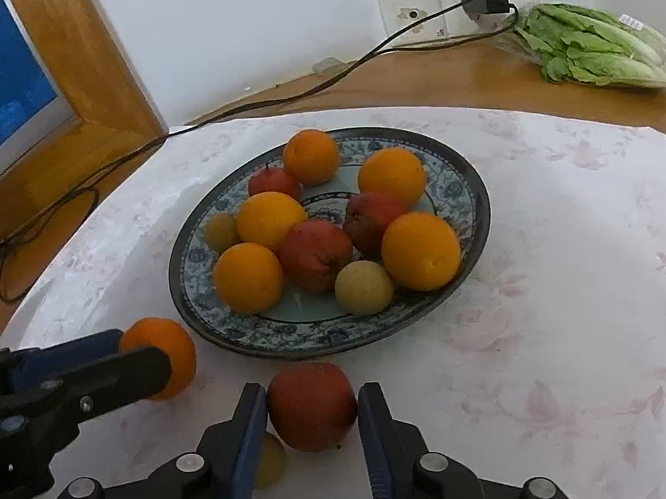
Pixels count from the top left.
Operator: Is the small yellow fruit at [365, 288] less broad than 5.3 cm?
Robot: yes
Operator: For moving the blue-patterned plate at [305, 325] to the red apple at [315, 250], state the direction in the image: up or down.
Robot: up
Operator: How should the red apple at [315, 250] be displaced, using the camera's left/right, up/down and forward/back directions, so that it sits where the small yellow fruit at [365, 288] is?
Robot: 1.9 cm to the right, 1.6 cm down, 1.2 cm back
